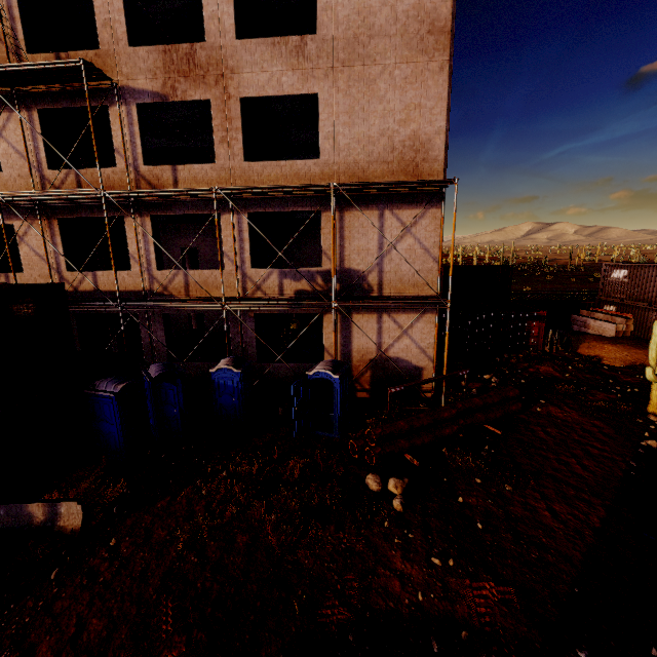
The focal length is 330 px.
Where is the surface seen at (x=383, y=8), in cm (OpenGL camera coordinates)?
(186, 1084, -1113)

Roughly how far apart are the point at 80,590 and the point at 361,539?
542cm

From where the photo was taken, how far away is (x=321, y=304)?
11.7 metres

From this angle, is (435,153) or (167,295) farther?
(167,295)

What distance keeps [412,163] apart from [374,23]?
4720 mm

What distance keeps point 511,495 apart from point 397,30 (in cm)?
1489

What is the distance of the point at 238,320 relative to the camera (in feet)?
45.5

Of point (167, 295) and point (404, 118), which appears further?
point (167, 295)

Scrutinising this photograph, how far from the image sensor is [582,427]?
1146cm

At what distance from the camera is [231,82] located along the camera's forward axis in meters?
12.0

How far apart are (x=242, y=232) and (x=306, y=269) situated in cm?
292

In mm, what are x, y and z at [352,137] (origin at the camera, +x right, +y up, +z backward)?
(885, 7021, -12047)

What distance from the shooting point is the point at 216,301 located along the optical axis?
11906 millimetres

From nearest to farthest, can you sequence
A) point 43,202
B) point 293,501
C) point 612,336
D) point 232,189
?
point 293,501 < point 232,189 < point 43,202 < point 612,336

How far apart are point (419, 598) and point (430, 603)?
0.64 ft

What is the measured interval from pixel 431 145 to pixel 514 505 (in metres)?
11.7

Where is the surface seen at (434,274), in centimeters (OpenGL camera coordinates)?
(416, 211, -1287)

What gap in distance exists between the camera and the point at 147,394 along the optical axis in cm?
1152

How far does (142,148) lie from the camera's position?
41.8ft

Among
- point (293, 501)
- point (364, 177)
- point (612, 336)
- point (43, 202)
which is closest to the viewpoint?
point (293, 501)

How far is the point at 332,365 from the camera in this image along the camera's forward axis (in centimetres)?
1095

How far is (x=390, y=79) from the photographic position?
1156cm

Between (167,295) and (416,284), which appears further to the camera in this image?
(167,295)
